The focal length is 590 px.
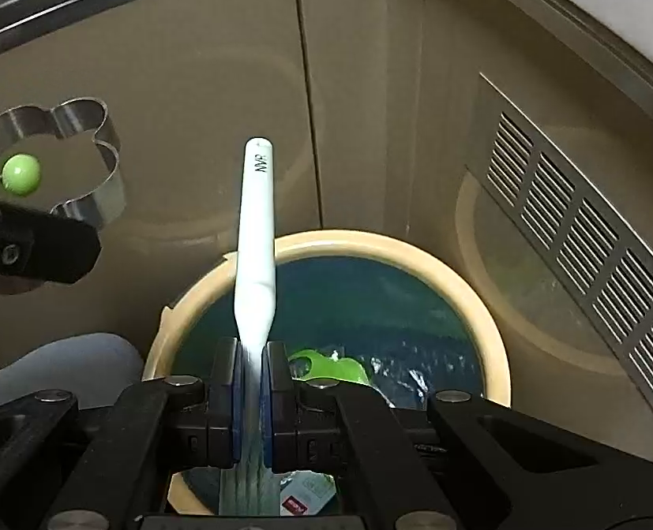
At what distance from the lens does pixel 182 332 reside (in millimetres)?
480

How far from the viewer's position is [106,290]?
0.50 meters

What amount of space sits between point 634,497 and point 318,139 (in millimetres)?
443

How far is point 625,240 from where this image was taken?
279 millimetres

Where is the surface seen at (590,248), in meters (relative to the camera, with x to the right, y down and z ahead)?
(0.150, -0.007, 0.313)

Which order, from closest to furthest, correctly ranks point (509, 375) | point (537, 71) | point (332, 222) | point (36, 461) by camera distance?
point (36, 461) < point (537, 71) < point (509, 375) < point (332, 222)

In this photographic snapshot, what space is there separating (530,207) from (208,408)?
11.84 inches

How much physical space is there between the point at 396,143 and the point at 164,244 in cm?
21.7

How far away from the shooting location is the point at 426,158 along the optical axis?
467 mm

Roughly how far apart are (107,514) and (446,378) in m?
0.50

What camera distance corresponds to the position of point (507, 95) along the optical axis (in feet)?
1.06

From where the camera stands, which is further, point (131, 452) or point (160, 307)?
point (160, 307)

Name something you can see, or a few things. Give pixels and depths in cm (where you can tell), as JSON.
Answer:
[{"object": "white plastic stick", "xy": [257, 225], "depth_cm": 18.8}, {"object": "bin", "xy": [487, 343], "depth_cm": 45.7}, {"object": "ring mould", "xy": [76, 110]}]

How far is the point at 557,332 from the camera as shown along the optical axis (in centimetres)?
38.5

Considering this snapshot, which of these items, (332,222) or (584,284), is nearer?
(584,284)

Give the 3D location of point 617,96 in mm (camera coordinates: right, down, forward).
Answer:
(135, -73, 240)

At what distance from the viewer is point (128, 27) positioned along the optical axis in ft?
1.05

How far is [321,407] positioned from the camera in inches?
4.08
